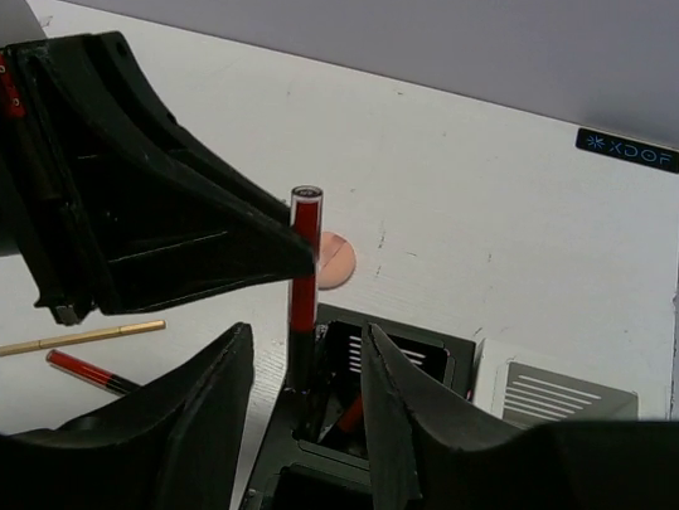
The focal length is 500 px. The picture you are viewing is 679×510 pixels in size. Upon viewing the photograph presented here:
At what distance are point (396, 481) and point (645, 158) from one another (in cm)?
59.4

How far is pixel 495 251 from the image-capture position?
0.489m

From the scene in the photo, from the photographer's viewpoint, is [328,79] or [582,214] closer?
[582,214]

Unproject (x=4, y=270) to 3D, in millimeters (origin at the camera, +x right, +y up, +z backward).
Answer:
(-335, -15, -480)

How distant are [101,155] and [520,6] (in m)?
0.467

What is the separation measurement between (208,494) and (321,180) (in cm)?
46.1

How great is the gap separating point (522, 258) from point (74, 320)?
41.2 centimetres

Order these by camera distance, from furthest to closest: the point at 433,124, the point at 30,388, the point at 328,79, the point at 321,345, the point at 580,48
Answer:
the point at 328,79, the point at 433,124, the point at 580,48, the point at 30,388, the point at 321,345

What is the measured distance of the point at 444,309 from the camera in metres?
0.457

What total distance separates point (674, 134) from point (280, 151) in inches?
16.90

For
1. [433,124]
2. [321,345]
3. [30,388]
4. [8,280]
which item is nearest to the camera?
[321,345]

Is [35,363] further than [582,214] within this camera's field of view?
No

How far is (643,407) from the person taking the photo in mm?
282

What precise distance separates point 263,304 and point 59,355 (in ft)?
0.611

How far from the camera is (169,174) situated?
0.574 feet

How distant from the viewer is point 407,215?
1.678 feet

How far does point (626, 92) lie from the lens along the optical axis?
1.727 ft

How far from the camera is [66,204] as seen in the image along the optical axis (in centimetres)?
17.0

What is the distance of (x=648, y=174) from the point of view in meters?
0.539

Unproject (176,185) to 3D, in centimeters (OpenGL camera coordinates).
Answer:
(-5.8, 2.5, -17.7)

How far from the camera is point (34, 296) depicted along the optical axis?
0.464 meters

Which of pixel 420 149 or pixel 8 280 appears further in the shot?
pixel 420 149

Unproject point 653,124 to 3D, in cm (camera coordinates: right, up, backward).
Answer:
(33.9, 14.1, -54.5)
